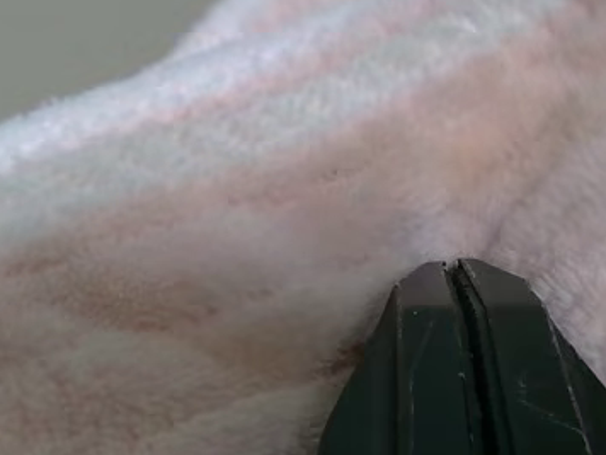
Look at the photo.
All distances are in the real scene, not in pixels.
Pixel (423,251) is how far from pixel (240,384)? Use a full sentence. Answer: Between pixel (240,384) and pixel (423,251), the distance is 1.3 in.
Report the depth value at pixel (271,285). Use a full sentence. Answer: The camera sees pixel (271,285) at a depth of 3.7 in.
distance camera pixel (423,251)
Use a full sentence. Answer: From the viewpoint of this photo, pixel (423,251) is 3.8 in away.
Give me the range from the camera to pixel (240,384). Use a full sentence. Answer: From the lens, pixel (240,384) is about 3.6 in away.
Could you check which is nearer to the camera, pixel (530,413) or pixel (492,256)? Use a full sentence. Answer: Of the two, pixel (530,413) and pixel (492,256), the one nearest the camera is pixel (530,413).
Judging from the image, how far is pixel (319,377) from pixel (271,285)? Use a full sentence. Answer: The distance from pixel (319,377) to pixel (271,285) is 0.6 in.
